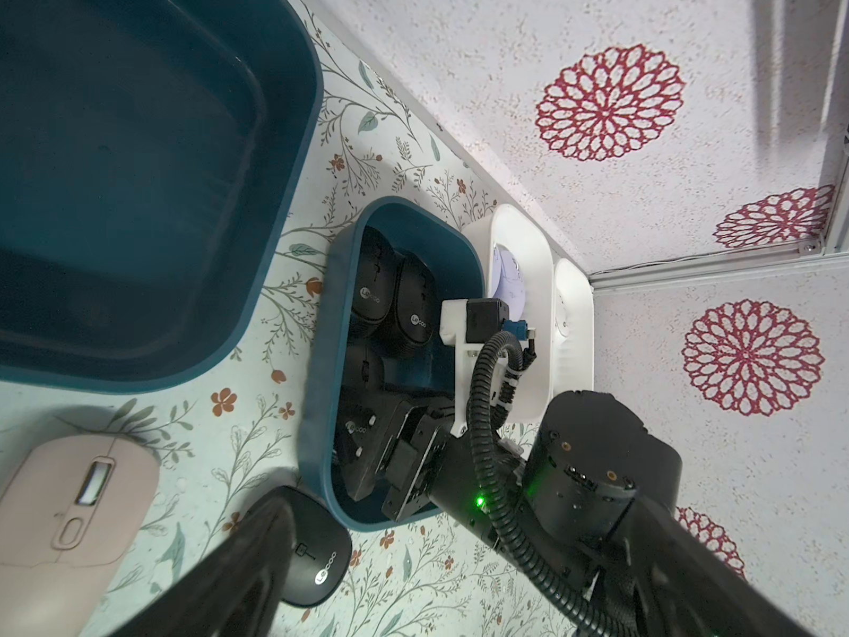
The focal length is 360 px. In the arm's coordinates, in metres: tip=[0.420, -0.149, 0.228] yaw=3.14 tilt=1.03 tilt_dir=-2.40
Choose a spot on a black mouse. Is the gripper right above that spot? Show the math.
Black mouse: pixel (322, 545)
Going straight down, the gripper lands at: (466, 516)
Error right in the picture ≈ -0.032 m
Error up in the picture ≈ -0.001 m
Picture right, in the arm's axes = (cos(yaw), sin(yaw)) = (cos(3.14), sin(3.14)) = (-1.000, 0.002)
Picture up, in the arm's axes = (-sin(yaw), cos(yaw)) = (-0.002, -1.000)
Move = error right · picture right + error up · picture up = -0.032 · (-1.000, 0.002) + (-0.001) · (-0.002, -1.000) = (0.032, 0.001) m
New position = tip + move = (0.420, -0.149) + (0.032, 0.001) = (0.452, -0.148) m
Length of the move = √(0.032² + 0.001²) = 0.032 m
Lined up (within 0.02 m)? 0.032 ≥ 0.02, so no
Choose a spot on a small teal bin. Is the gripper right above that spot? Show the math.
Small teal bin: pixel (417, 233)
Going straight down, the gripper lands at: (466, 516)
Error right in the picture ≈ 0.151 m, ignoring height (the point only appears left of the landing spot because of the viewpoint)
Error up in the picture ≈ 0.162 m
Picture right, in the arm's axes = (cos(yaw), sin(yaw)) = (cos(3.14), sin(3.14)) = (-1.000, 0.002)
Picture up, in the arm's axes = (-sin(yaw), cos(yaw)) = (-0.002, -1.000)
Move = error right · picture right + error up · picture up = 0.151 · (-1.000, 0.002) + 0.162 · (-0.002, -1.000) = (-0.151, -0.162) m
New position = tip + move = (0.420, -0.149) + (-0.151, -0.162) = (0.269, -0.311) m
Length of the move = √((-0.151)² + (-0.162)²) = 0.221 m
Lined up (within 0.02 m)? 0.221 ≥ 0.02, so no
